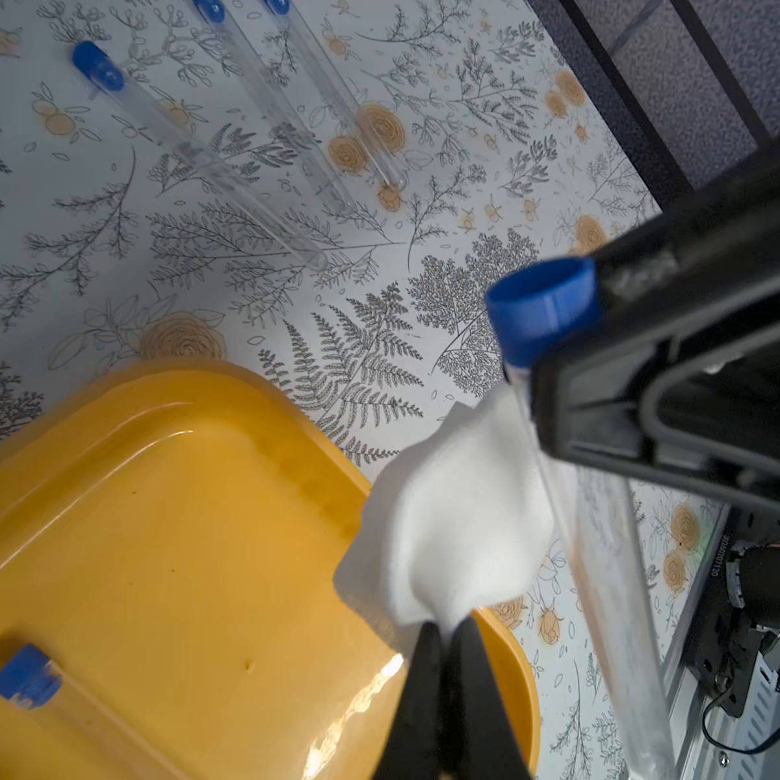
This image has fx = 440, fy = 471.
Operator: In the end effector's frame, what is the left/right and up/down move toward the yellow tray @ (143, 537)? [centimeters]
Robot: left 13.8 cm; down 6.1 cm
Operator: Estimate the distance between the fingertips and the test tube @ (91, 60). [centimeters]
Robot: roughly 31.7 cm
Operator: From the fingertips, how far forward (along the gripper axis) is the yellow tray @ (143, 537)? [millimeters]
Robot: roughly 89 mm
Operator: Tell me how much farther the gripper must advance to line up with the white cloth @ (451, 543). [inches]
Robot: roughly 0.3 in
